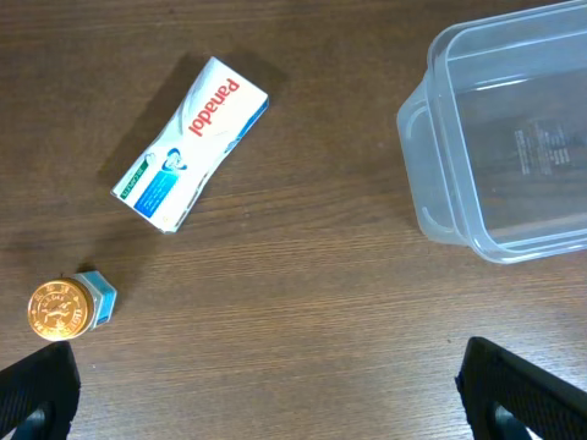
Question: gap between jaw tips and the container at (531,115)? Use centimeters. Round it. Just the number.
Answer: 32

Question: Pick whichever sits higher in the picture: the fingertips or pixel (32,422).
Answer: the fingertips

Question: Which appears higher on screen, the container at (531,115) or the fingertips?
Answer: the container at (531,115)

